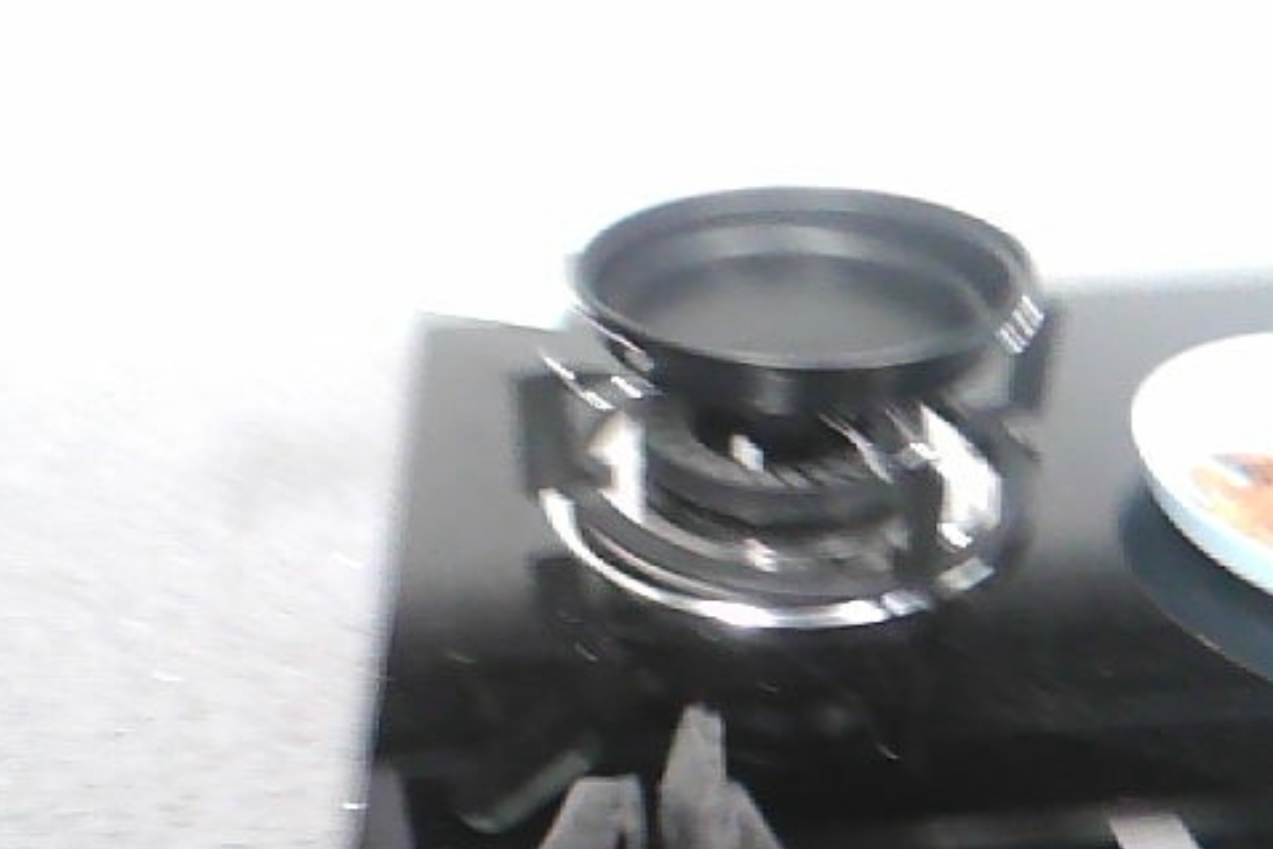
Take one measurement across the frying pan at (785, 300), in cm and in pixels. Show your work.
Physical size ≈ 15.7 cm
Opposite edges: (588, 315), (1035, 283)
Apparent size = √((1035 - 588)² + (315 - 283)²) = 448 px
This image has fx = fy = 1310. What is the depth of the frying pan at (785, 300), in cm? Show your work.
Depth = focal length × physical size / apparent size = 1310 × 15.7 / 448 = 45.9 cm
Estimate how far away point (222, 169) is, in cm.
68.3
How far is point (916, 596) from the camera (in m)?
0.431
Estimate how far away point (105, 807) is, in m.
0.380
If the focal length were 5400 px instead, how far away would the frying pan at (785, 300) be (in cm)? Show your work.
Depth = focal length × physical size / apparent size = 5400 × 15.7 / 448 = 189.2 cm
